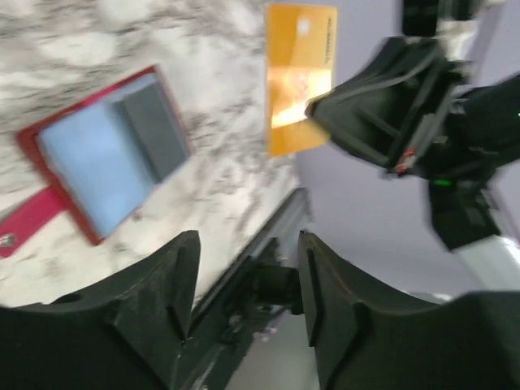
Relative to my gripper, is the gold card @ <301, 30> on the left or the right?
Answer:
right
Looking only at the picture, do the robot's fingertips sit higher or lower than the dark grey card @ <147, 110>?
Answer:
lower
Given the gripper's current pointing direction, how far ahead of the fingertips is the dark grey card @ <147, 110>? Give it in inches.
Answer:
6.9 inches
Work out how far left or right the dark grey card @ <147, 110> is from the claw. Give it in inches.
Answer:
4.0 inches left
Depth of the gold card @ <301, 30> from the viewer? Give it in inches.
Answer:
7.1 inches
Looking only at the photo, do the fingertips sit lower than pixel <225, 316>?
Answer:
no
